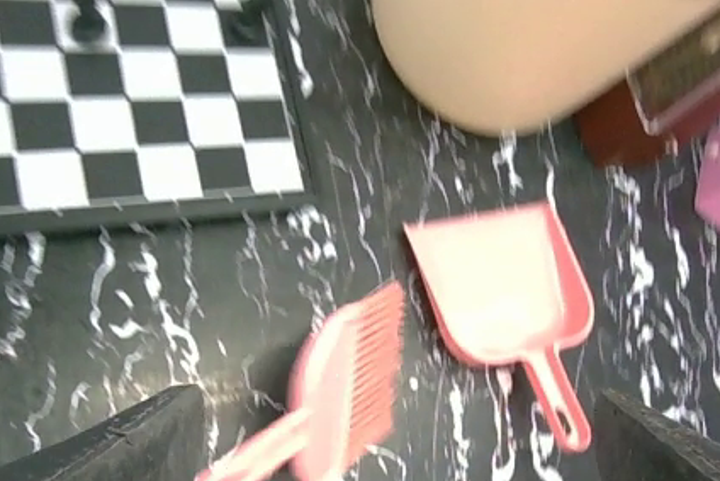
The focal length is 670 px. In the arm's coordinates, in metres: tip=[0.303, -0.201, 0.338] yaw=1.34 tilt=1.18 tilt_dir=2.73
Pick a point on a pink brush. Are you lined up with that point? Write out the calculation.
Pink brush: pixel (343, 378)
Spot straight below the gripper: (196, 469)
Offset right in the image ≈ 0.066 m
Offset up in the image ≈ 0.050 m
Image right, in the arm's axes = (cos(yaw), sin(yaw)) = (cos(1.34), sin(1.34)) = (0.229, 0.973)
Image up, in the arm's axes = (-sin(yaw), cos(yaw)) = (-0.973, 0.229)
Move = offset right × image right + offset up × image up = 0.066 × (0.229, 0.973) + 0.050 × (-0.973, 0.229) = (-0.034, 0.076) m
Target = tip + move = (0.303, -0.201) + (-0.034, 0.076) = (0.269, -0.125) m
Length of the move = √((-0.034)² + 0.076²) = 0.083 m
Lined up (within 0.02 m)? 0.083 ≥ 0.02, so no
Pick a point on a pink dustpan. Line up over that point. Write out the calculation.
Pink dustpan: pixel (510, 298)
Spot straight below the gripper: (196, 469)
Offset right in the image ≈ 0.238 m
Offset up in the image ≈ 0.145 m
Image right, in the arm's axes = (cos(yaw), sin(yaw)) = (cos(1.34), sin(1.34)) = (0.229, 0.973)
Image up, in the arm's axes = (-sin(yaw), cos(yaw)) = (-0.973, 0.229)
Move = offset right × image right + offset up × image up = 0.238 × (0.229, 0.973) + 0.145 × (-0.973, 0.229) = (-0.087, 0.265) m
Target = tip + move = (0.303, -0.201) + (-0.087, 0.265) = (0.216, 0.064) m
Length of the move = √((-0.087)² + 0.265²) = 0.279 m
Lined up before the move (within 0.02 m)? 0.279 ≥ 0.02, so no
